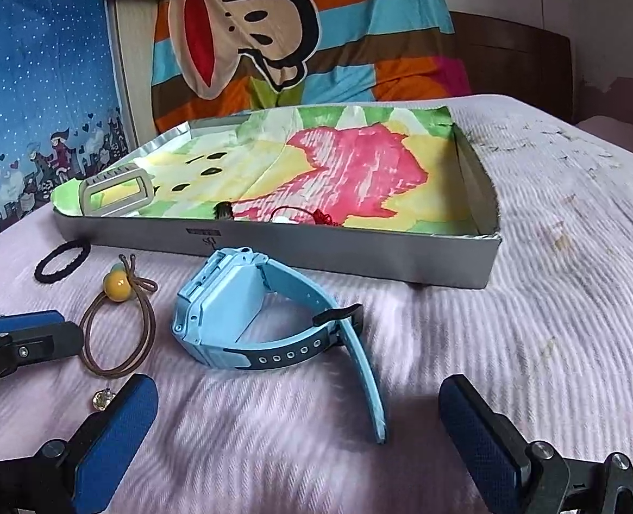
Prompt: Give me the range from the camera to the point at (186, 180).
[A] 0.596 metres [B] 0.168 metres [C] 0.317 metres
Response: C

Prompt: What's the z-distance of the point at (83, 183) from the camera?
[A] 0.101 metres [B] 0.047 metres [C] 0.216 metres [D] 0.022 metres
Response: C

Prompt: Which is farther away in this picture, the point at (537, 224) or the point at (430, 296)?
[A] the point at (537, 224) [B] the point at (430, 296)
Response: A

Prompt: I want to know how far the point at (317, 244) is from the point at (261, 100).
[A] 1.208 metres [B] 2.141 metres
Response: A

Prompt: Depth of the point at (173, 273) from the viewer?
[A] 0.608 metres [B] 1.084 metres [C] 0.341 metres [D] 0.191 metres
Response: D

Prompt: how far apart the point at (173, 273) and the point at (537, 224)
[A] 0.238 metres [B] 0.517 metres
Response: A

